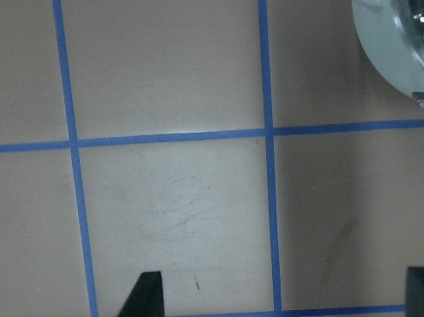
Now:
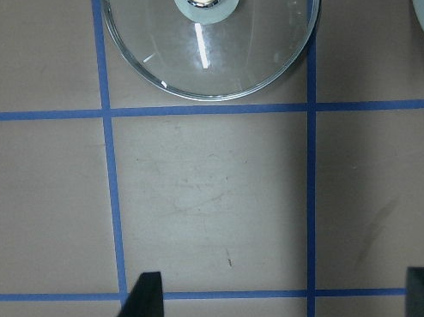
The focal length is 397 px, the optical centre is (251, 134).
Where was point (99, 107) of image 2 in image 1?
[67, 138]
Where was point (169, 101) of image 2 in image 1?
[133, 131]
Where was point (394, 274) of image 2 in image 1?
[358, 293]
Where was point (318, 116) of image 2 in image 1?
[275, 141]
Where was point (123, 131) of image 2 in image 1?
[90, 161]
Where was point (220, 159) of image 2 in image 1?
[183, 185]
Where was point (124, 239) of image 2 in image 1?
[94, 266]
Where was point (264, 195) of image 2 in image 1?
[228, 219]
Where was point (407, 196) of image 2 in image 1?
[366, 215]
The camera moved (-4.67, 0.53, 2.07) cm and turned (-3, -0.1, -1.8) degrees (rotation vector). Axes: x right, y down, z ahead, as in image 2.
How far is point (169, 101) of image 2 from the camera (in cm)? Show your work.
In image 1: (133, 131)
Lens distortion: small
Without the rotation = (133, 131) rotated by (3, 0.1, 1.8) degrees = (134, 106)
Parallax in x = 134 - 169 = -35 px
Pixels from centre = 134 - 251 = -117 px
Depth = (focal length * move right - pixels from centre * move ahead) / parallax = (397 * (-4.67) - (-117) * 2.07) / (-35) = (-1853.99 - (-242.19)) / (-35) = -1611.8 / (-35) = 46.1 cm
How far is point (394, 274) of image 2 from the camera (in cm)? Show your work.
In image 1: (358, 293)
Lens distortion: small
Without the rotation = (358, 293) rotated by (3, 0.1, 1.8) degrees = (352, 273)
Parallax in x = 352 - 394 = -42 px
Pixels from centre = 352 - 251 = 101 px
Depth = (focal length * move right - pixels from centre * move ahead) / parallax = (397 * (-4.67) - 101 * 2.07) / (-42) = (-1853.99 - 209.07) / (-42) = -2063.06 / (-42) = 49.1 cm
